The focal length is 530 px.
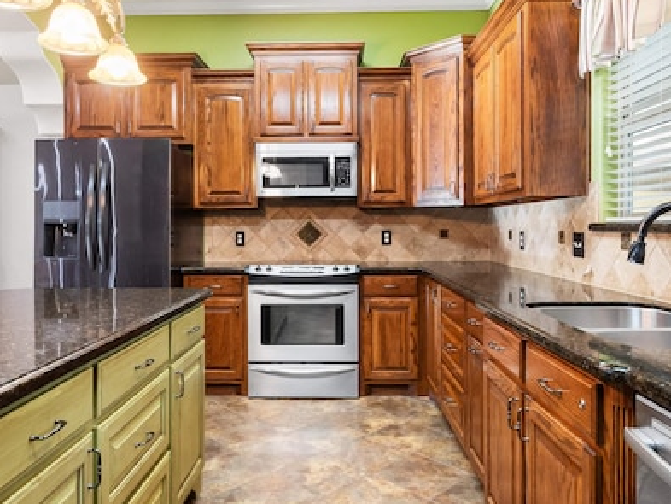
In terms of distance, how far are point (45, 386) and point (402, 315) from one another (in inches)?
113

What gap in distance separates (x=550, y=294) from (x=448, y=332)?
0.89m

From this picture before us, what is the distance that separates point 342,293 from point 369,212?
0.91 metres

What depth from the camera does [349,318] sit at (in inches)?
146

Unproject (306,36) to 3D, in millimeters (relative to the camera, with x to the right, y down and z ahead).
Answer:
(-238, -1757, 4273)

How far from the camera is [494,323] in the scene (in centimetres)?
197

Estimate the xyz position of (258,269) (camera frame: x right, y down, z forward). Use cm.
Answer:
(-54, 12, 372)

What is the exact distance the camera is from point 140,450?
1620 mm

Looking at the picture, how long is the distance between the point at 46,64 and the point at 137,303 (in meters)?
2.82

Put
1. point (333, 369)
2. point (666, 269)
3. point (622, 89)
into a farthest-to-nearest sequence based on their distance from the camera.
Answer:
1. point (333, 369)
2. point (622, 89)
3. point (666, 269)

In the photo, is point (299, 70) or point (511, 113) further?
point (299, 70)

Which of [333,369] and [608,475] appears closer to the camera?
[608,475]

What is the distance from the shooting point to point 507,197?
2.82 m

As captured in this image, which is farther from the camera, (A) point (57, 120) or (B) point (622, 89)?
(A) point (57, 120)

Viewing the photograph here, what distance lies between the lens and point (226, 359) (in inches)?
148

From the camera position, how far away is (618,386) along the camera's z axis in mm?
1119

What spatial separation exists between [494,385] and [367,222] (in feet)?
8.10

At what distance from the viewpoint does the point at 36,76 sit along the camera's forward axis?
3.89 meters

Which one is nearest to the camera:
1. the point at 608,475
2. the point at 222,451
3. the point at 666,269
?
the point at 608,475

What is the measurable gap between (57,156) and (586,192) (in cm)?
332

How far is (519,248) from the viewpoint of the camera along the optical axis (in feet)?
11.9

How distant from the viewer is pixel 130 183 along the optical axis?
3.58 meters

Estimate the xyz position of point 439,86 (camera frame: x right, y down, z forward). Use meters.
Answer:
(0.72, -1.16, 3.67)
